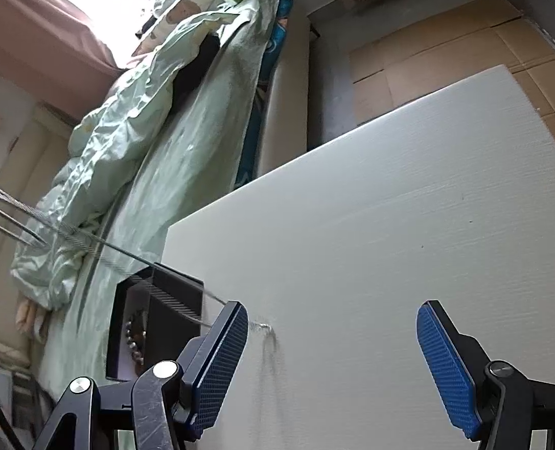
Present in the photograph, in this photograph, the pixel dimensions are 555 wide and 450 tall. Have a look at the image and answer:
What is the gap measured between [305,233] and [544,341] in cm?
17.9

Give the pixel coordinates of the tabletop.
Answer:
[428, 232]

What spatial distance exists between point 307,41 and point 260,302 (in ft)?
3.981

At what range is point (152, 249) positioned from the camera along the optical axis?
439 mm

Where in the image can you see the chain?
[122, 255]

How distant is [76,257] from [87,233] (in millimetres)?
83

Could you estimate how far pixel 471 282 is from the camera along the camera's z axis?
0.138 meters

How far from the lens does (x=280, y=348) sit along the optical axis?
0.691ft

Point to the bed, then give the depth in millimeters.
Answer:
[157, 120], 678 millimeters

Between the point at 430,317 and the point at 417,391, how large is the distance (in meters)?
0.073

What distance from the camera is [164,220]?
0.454 m

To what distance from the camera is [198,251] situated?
338 millimetres

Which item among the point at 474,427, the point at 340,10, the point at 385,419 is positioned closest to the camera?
the point at 474,427

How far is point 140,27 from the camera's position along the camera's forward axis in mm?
1817

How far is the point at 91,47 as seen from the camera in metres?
1.362

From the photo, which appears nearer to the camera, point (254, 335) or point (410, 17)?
point (254, 335)

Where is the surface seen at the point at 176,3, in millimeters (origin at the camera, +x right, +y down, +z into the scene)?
(-600, -1170, 1321)

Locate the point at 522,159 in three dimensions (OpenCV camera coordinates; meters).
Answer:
(0.139, -0.039, 0.138)

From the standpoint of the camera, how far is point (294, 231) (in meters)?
0.248

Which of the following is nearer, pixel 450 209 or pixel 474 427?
pixel 474 427
